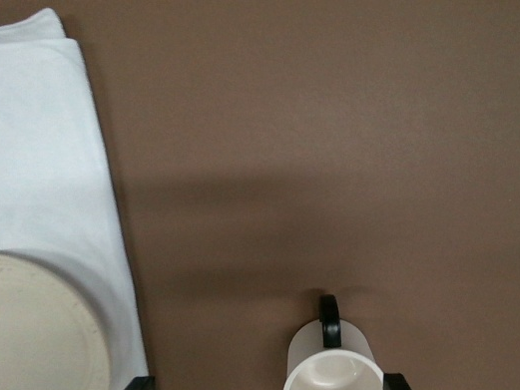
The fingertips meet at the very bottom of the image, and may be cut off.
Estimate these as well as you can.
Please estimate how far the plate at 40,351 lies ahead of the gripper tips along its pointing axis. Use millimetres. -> Roughly 238 millimetres.
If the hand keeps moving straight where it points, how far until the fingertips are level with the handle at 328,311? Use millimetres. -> About 185 millimetres.
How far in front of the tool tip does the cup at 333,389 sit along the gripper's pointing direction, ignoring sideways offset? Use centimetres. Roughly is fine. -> 25 centimetres.
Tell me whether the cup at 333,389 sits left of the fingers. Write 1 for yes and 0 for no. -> 0
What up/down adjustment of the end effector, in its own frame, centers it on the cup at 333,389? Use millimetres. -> Move the gripper 133 millimetres down.
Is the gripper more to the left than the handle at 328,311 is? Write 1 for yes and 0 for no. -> 1
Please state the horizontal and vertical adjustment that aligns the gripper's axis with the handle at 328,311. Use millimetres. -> Move 43 millimetres right and 26 millimetres down.
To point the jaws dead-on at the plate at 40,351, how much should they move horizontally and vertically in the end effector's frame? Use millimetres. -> Shift 258 millimetres left and 86 millimetres down.
